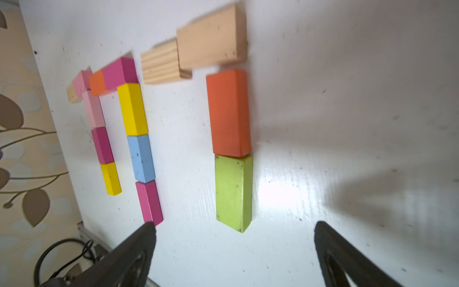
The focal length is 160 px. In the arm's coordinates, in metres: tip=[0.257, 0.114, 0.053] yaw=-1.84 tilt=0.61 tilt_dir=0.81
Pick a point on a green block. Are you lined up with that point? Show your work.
Green block: at (233, 191)
Going straight down, the gripper lands at: (264, 194)
Error right in the image ≈ -0.022 m
Error up in the image ≈ 0.003 m
Image right, in the arm's axes = (cos(yaw), sin(yaw)) = (cos(-1.84), sin(-1.84)) = (-0.266, -0.964)
Image up, in the arm's axes = (-sin(yaw), cos(yaw)) = (0.964, -0.266)
Move = error right × image right + error up × image up = -0.022 × (-0.266, -0.964) + 0.003 × (0.964, -0.266) = (0.009, 0.020) m
Goal = tip + move = (0.257, 0.114) + (0.009, 0.020) = (0.266, 0.134) m
Length of the move = √(0.009² + 0.020²) = 0.022 m
Lined up (within 0.02 m)? 0.022 ≥ 0.02, so no
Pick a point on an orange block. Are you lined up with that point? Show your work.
Orange block: at (229, 111)
Going straight down, the gripper lands at: (264, 194)
Error right in the image ≈ -0.023 m
Error up in the image ≈ 0.065 m
Image right, in the arm's axes = (cos(yaw), sin(yaw)) = (cos(-1.84), sin(-1.84)) = (-0.266, -0.964)
Image up, in the arm's axes = (-sin(yaw), cos(yaw)) = (0.964, -0.266)
Move = error right × image right + error up × image up = -0.023 × (-0.266, -0.964) + 0.065 × (0.964, -0.266) = (0.069, 0.005) m
Goal = tip + move = (0.257, 0.114) + (0.069, 0.005) = (0.326, 0.119) m
Length of the move = √(0.069² + 0.005²) = 0.069 m
Lined up (within 0.02 m)? 0.069 ≥ 0.02, so no
